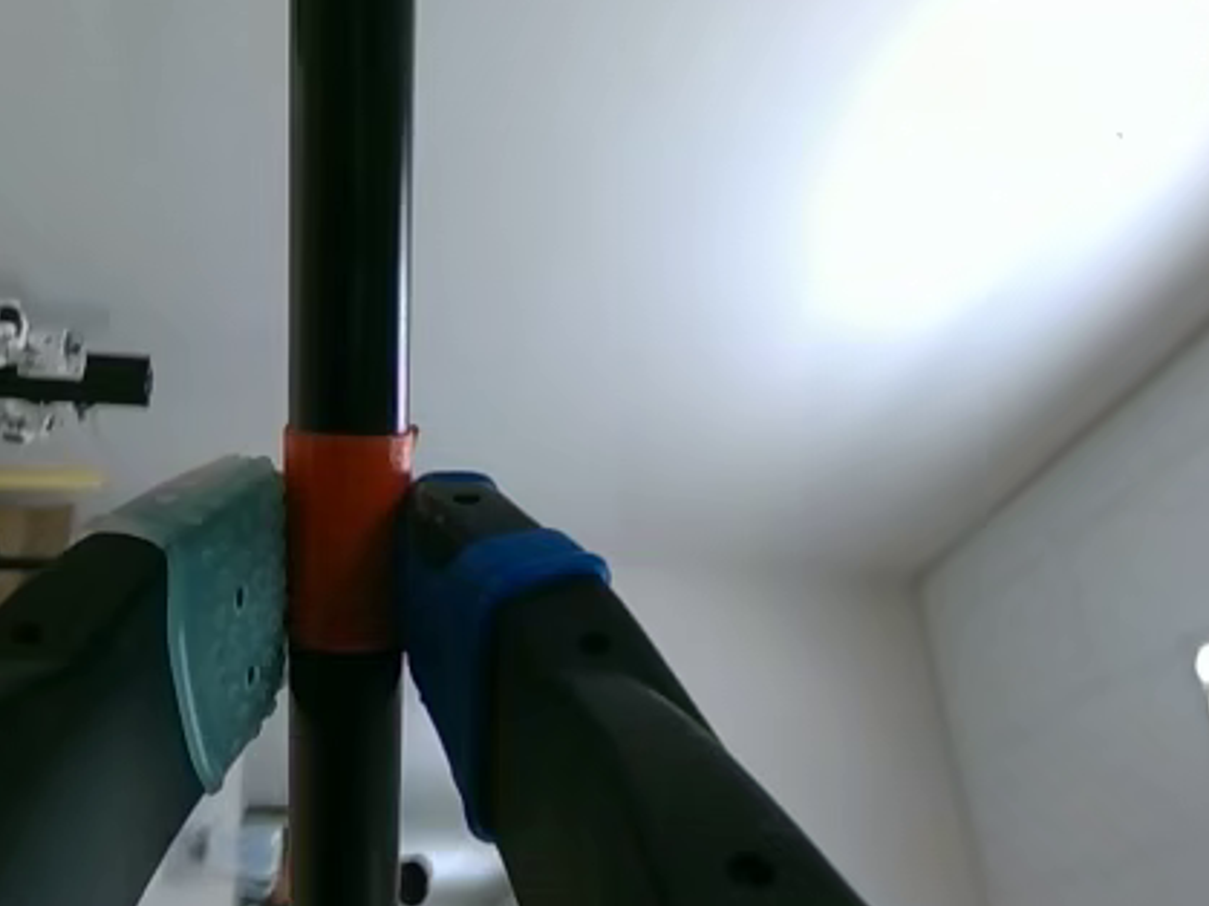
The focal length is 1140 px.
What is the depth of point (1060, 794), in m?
2.44
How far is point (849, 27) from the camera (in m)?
1.45
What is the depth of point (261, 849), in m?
2.31
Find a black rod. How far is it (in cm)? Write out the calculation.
Position in the image: (350, 137)
Endpoints: (283, 480), (404, 482)
Span in the image = √((404 - 283)² + (482 - 480)²) = 121 px
Physical span ≈ 1.2 cm
Distance from the camera = focal length · physical span / span in the image = 1140 · 1.2 / 121 = 11.3 cm
